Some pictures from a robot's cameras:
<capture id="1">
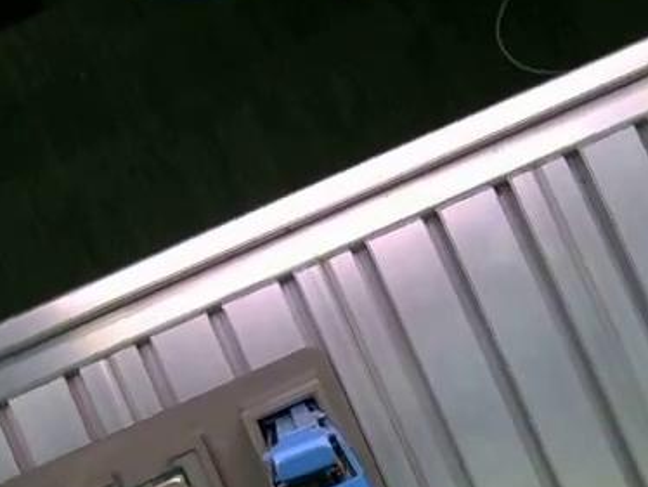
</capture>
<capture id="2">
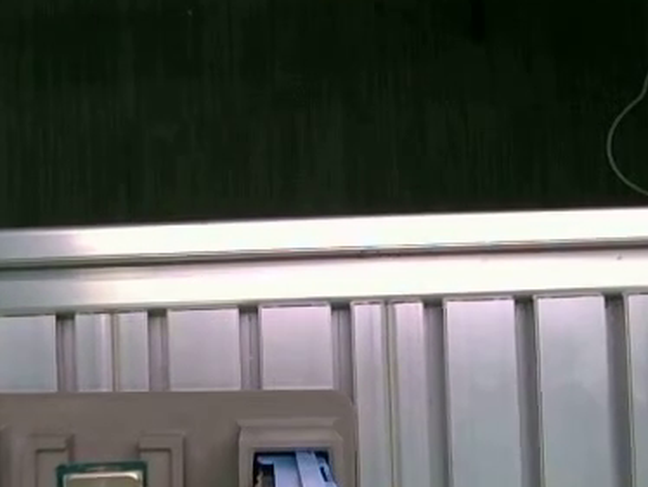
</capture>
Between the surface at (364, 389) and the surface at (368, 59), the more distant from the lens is the surface at (368, 59).
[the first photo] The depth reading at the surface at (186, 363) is 33.8 centimetres.
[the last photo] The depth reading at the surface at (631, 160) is 120.9 centimetres.
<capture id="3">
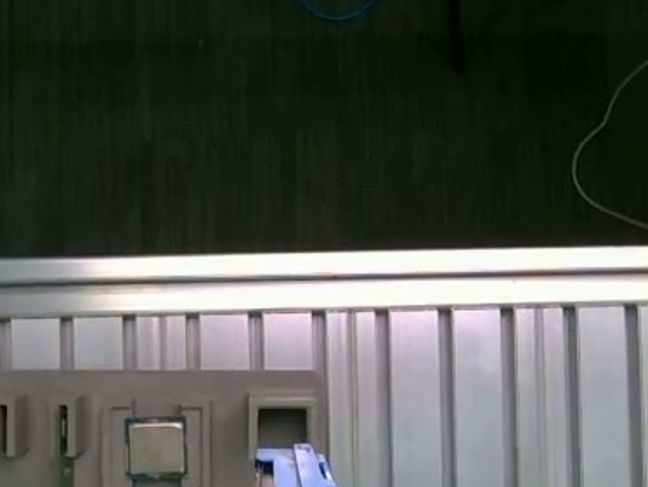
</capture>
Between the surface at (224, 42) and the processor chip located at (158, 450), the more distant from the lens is the surface at (224, 42).
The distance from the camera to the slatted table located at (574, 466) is 43.4 centimetres.
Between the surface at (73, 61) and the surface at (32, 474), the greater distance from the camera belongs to the surface at (73, 61).
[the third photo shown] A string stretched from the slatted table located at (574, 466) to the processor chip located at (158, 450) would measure 26.0 centimetres.
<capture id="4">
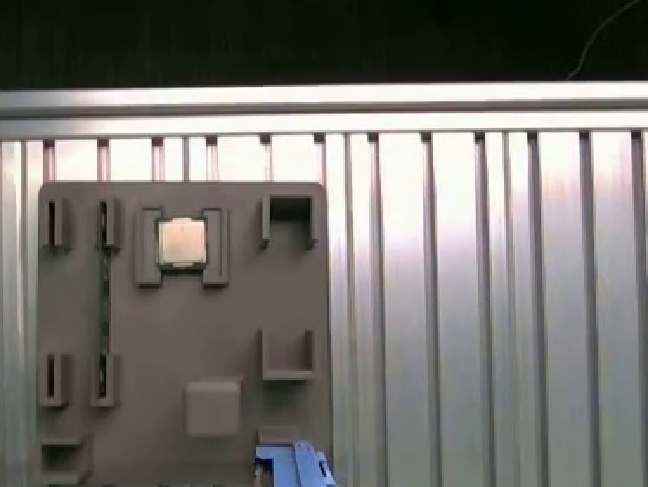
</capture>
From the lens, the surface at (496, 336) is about 51.4 centimetres away.
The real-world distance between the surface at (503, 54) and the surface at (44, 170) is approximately 111.9 centimetres.
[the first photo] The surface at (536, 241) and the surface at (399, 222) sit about 7.0 centimetres from each other.
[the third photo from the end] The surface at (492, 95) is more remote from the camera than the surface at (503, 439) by 89.9 centimetres.
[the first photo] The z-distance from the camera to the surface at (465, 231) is 35.9 centimetres.
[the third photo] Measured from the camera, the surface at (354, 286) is 43.7 centimetres away.
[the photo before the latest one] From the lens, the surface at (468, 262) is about 44.4 centimetres away.
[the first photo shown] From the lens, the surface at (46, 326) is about 33.4 centimetres away.
